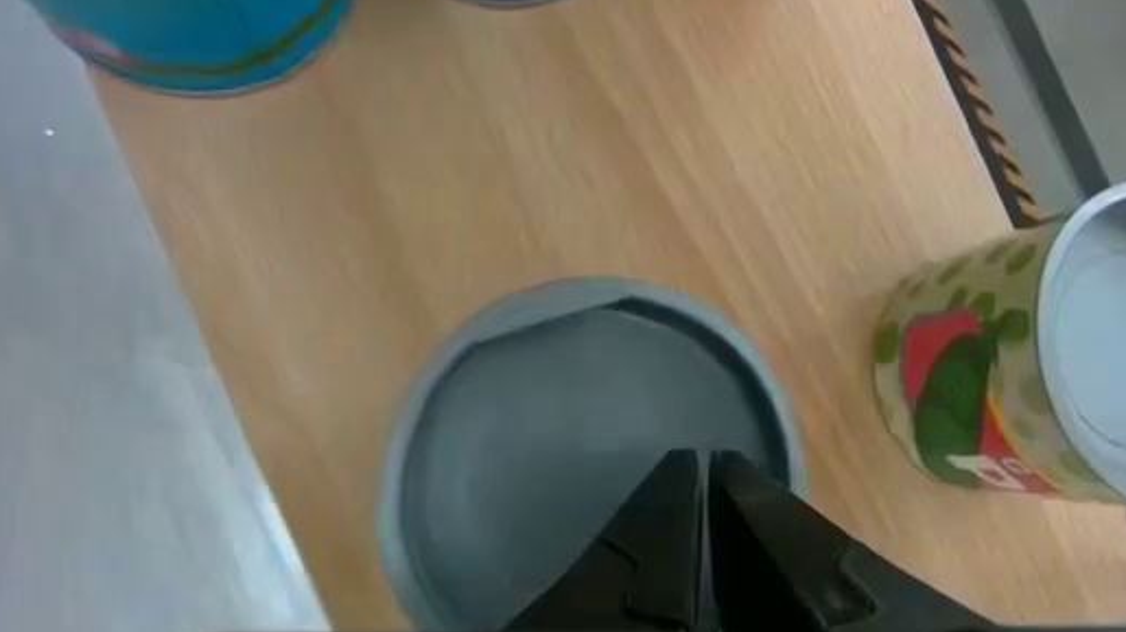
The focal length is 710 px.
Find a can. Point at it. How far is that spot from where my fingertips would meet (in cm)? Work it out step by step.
Where the fingertips would meet: at (721, 493), depth ≈ 10.9 cm
Can: at (1094, 368), depth ≈ 13.7 cm
Ahead = object depth − fingertip depth = 13.7 − 10.9 = 2.8 cm
Right of the fingertips ≈ 7.5 cm
Down from the fingertips ≈ -1.9 cm
Distance = √(ahead² + right² + down²) = √(2.8² + 7.5² + (-1.9)²) = 8.2 cm
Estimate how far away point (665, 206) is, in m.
0.175
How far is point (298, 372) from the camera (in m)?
0.154
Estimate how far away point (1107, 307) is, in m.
0.139
